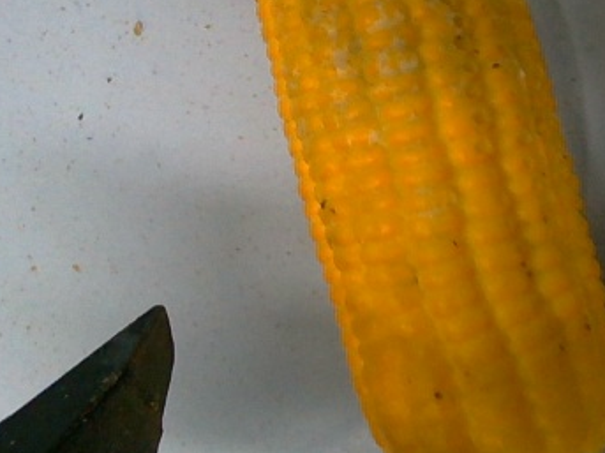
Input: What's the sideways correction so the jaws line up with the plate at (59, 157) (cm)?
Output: 8.1 centimetres left, approximately.
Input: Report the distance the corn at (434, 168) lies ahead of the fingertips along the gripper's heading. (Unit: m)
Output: Looks like 0.018 metres.
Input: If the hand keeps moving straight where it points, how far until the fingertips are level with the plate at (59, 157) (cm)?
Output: Roughly 5.8 centimetres.
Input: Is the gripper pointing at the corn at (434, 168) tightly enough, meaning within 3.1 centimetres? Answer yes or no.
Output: yes
